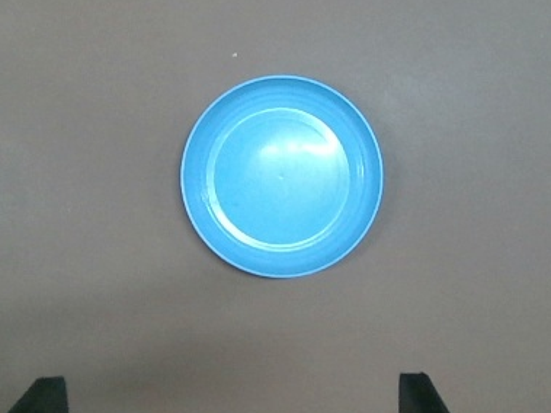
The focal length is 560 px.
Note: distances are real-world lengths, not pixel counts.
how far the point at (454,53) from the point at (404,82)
About 5.9 cm.
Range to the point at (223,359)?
Estimated at 57.8 cm.
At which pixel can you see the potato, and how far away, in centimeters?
I can't see the potato here.
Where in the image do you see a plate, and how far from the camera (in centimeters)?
(282,176), 56.4 cm
